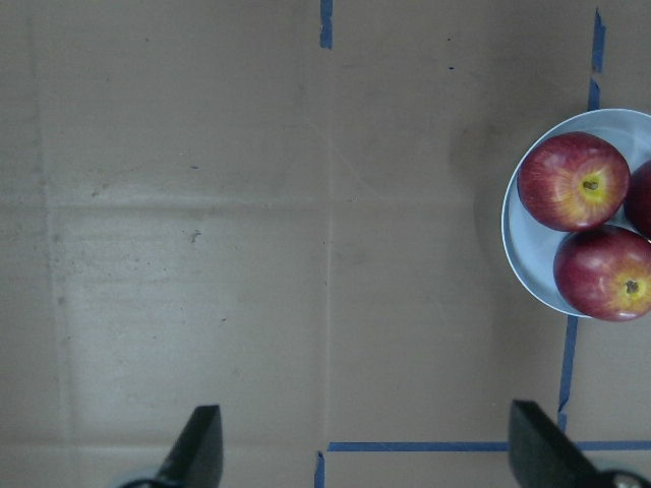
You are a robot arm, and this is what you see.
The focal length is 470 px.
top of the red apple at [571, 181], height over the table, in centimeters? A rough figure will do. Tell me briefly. Its top is 7 centimeters up.
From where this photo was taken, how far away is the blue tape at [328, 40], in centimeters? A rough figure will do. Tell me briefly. About 40 centimeters.
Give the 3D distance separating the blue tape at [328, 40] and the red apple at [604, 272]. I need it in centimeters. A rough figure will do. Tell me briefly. It comes to 29 centimeters.
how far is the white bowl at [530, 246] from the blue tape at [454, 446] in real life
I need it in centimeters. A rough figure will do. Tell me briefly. Roughly 21 centimeters.
